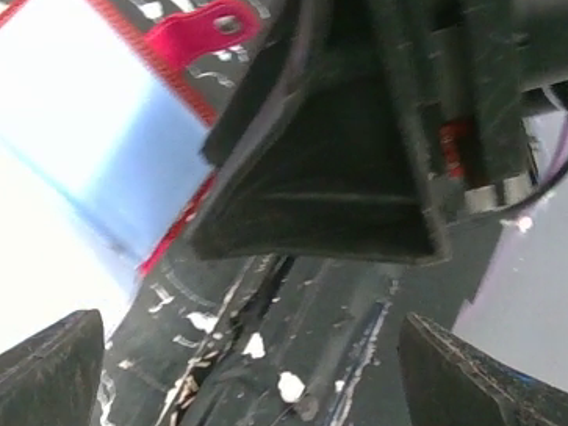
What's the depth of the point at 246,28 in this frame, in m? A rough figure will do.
approximately 0.24 m
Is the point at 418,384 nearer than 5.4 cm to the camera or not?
no
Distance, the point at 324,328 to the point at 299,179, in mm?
approximately 153 mm
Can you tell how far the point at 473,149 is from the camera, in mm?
approximately 154 mm
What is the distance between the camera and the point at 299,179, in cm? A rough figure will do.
approximately 17 cm
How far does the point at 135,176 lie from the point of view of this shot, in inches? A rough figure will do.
approximately 9 in
